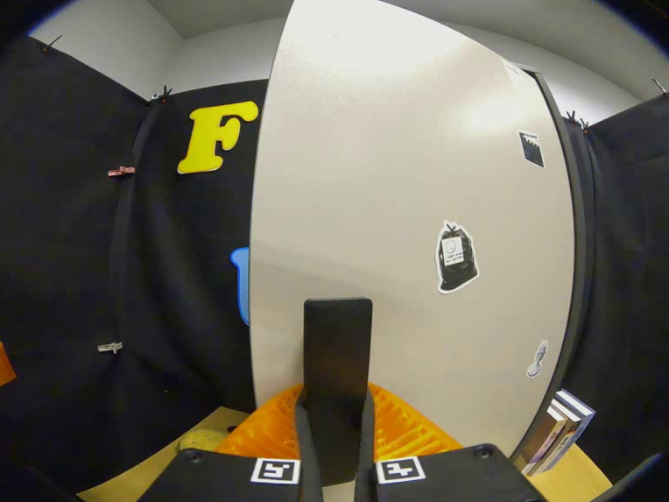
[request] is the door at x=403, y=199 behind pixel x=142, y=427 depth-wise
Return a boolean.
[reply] False
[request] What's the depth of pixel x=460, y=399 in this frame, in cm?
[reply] Its depth is about 17.0cm.
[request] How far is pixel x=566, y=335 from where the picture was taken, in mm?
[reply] 218mm.
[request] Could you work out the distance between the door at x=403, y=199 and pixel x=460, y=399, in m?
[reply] It comes to 0.171m.
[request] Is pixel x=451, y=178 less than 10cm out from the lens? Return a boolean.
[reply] False
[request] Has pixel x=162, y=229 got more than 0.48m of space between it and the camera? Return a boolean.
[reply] True
